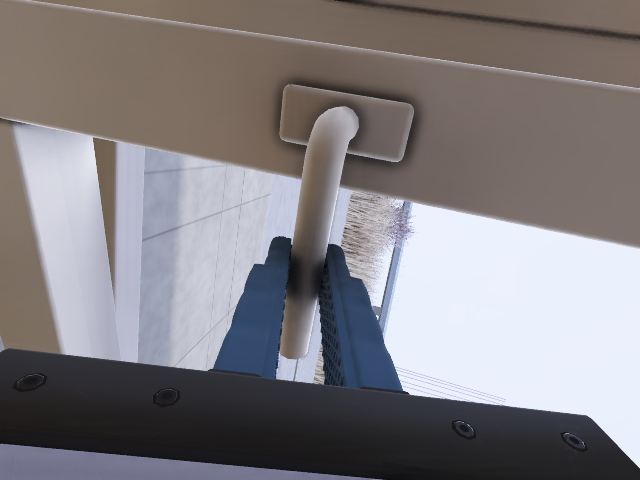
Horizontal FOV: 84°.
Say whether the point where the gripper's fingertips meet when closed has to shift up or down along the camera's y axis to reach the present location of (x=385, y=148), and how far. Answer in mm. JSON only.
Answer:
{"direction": "up", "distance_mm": 60}

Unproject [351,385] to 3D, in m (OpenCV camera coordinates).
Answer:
(0.008, 0.039, 0.094)

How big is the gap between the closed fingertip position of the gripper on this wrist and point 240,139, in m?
0.08

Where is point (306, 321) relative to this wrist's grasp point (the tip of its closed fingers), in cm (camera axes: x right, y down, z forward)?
(0.2, 3.3, -1.8)

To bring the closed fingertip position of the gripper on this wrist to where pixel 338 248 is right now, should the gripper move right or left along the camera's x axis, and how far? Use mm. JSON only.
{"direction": "right", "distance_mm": 19}

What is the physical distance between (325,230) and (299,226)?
13 millimetres

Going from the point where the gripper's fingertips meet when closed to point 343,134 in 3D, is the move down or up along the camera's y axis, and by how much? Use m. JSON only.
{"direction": "up", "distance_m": 0.058}

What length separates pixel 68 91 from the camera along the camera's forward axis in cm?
22.5

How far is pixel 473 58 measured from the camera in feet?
1.14

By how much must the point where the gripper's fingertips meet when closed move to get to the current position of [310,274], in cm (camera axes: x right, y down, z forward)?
(0.4, 0.6, -3.2)

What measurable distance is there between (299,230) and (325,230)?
0.041ft

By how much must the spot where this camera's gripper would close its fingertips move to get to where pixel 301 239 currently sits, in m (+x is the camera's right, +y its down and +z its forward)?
(0.000, -0.012, -0.039)

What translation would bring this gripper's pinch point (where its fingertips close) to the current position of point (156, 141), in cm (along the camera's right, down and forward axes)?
(-9.6, -7.4, 1.7)

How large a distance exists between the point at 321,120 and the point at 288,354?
126 millimetres

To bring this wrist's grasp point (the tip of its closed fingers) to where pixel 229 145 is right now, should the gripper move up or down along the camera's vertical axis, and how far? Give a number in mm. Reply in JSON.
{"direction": "up", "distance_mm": 69}

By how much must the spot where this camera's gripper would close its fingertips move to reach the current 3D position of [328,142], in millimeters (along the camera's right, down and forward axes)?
(12, -53, -57)

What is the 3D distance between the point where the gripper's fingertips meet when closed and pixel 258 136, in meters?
0.08

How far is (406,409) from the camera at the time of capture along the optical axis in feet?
0.24

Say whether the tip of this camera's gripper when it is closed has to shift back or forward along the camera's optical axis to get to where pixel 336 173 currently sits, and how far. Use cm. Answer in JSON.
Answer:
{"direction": "back", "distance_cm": 5.2}

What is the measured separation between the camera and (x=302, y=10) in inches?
14.52
